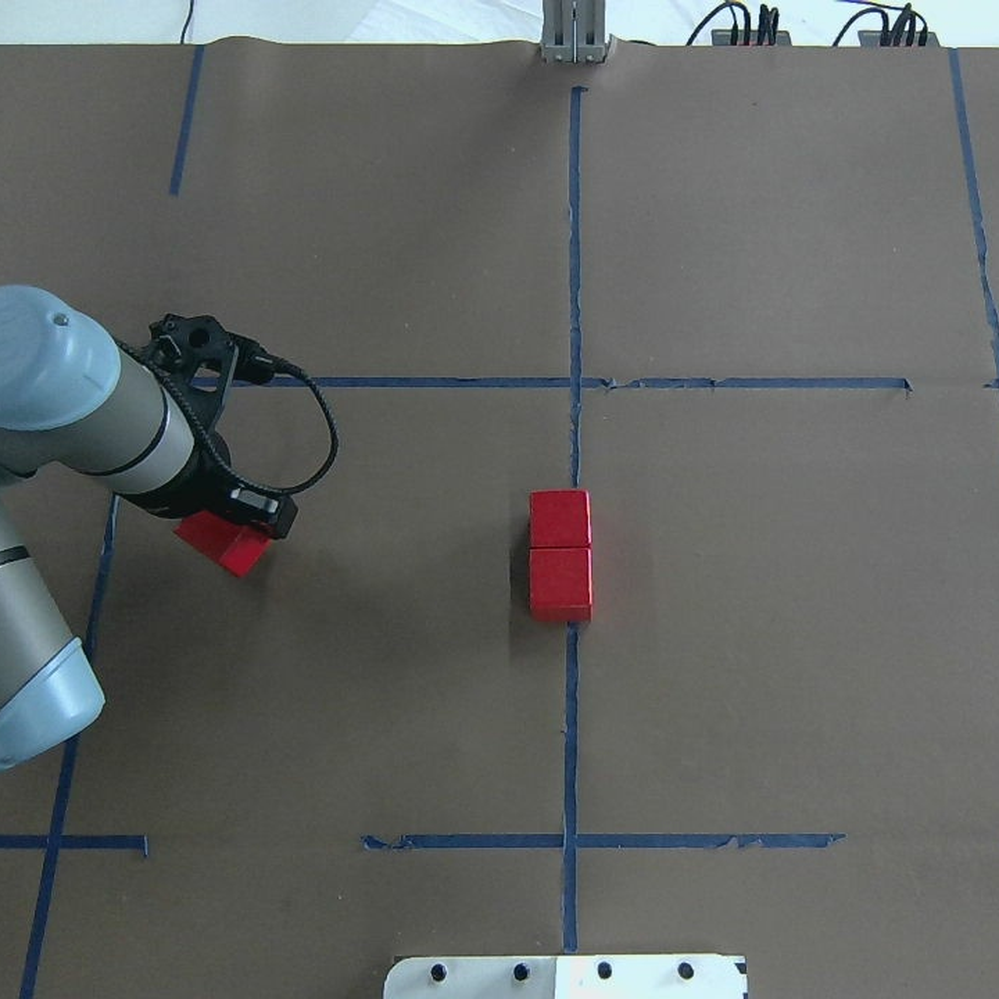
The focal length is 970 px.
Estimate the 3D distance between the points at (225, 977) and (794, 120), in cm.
93.6
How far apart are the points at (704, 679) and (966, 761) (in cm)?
21.9
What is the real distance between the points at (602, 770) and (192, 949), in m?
0.335
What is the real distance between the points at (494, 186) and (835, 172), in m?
0.345
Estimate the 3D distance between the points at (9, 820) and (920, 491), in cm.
79.7
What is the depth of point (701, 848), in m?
0.757
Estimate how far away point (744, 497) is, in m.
0.857
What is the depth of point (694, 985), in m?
0.706
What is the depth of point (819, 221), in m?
0.970
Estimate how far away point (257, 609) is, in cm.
82.0
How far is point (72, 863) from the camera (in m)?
0.743
